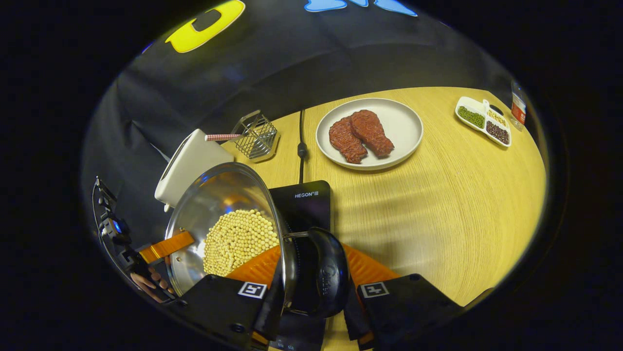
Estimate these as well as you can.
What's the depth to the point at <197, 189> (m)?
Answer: 0.21m.
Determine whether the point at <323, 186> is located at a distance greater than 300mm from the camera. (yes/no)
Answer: No.
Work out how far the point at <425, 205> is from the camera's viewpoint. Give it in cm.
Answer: 17cm.
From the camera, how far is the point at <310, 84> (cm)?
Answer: 38cm.
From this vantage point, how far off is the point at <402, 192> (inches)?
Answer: 8in.
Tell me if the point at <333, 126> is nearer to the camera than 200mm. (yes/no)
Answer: No.
